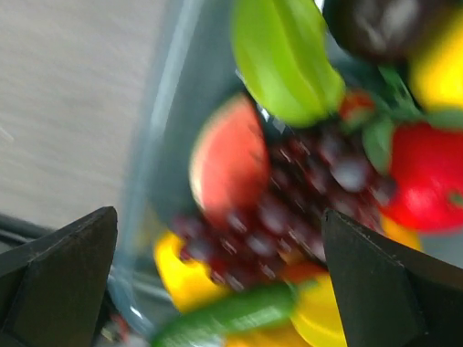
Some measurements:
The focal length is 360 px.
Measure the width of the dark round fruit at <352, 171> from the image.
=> About 22 mm across.
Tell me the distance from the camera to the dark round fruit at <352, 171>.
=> It's about 203 mm away.
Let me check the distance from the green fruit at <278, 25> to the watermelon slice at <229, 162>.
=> Straight line: 99 mm.
